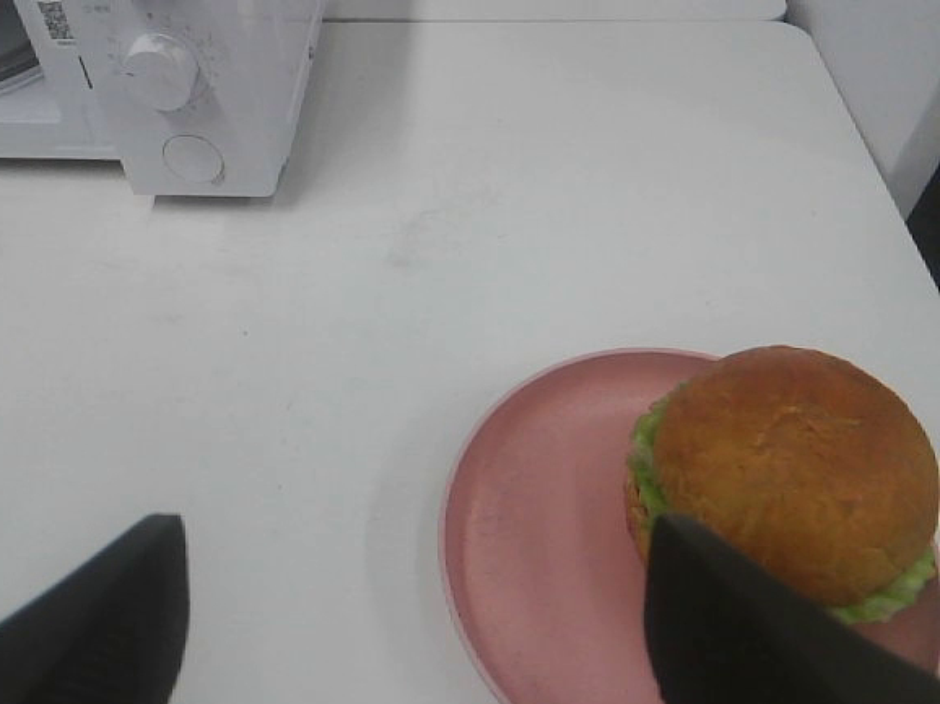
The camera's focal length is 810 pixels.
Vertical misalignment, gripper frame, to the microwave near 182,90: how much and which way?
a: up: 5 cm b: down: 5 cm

a: up: 5 cm

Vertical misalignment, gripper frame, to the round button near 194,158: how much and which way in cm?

Up: 1 cm.

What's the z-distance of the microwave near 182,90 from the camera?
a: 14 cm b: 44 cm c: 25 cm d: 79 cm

b: 44 cm

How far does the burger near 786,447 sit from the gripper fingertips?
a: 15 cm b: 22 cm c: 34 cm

b: 22 cm

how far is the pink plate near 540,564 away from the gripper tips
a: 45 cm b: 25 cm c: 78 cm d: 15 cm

b: 25 cm

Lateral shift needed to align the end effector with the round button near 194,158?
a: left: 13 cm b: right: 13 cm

a: left: 13 cm

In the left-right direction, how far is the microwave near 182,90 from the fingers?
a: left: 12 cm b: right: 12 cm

a: left: 12 cm

